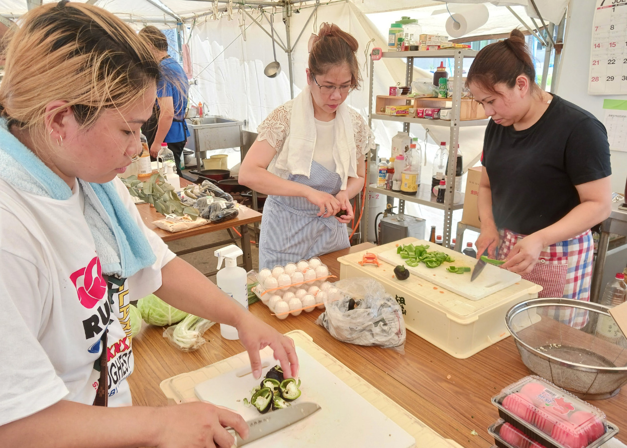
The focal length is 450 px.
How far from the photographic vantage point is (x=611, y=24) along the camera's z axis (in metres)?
3.04

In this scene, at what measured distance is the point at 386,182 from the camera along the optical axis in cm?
419

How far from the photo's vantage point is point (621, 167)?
3250 mm

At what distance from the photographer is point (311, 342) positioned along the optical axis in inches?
57.4

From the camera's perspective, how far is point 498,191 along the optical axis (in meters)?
2.18

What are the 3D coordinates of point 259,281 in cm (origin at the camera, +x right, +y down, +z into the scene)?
(-21, 23, 177)

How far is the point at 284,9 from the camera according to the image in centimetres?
591

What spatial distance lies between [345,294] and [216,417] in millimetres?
820

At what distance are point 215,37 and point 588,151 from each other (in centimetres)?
760

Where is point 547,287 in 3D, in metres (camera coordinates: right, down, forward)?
(1.09, 0.30, 2.07)

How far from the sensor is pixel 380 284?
1654 millimetres

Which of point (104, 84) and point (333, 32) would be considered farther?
point (333, 32)

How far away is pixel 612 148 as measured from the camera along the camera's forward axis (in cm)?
325

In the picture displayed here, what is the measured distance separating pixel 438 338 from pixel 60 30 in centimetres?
133

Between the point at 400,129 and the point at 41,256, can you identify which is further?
the point at 400,129

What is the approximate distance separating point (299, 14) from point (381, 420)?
5.69 m

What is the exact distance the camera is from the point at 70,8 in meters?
0.78

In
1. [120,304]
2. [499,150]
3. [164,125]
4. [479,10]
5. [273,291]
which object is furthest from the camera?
[164,125]

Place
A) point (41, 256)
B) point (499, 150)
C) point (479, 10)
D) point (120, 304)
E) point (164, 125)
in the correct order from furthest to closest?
point (164, 125), point (479, 10), point (499, 150), point (120, 304), point (41, 256)

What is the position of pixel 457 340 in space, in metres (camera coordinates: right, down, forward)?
(0.46, 0.37, 1.42)

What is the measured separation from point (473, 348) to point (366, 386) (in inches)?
16.9

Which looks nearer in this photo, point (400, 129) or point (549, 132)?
point (549, 132)

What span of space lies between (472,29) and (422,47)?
1.33ft
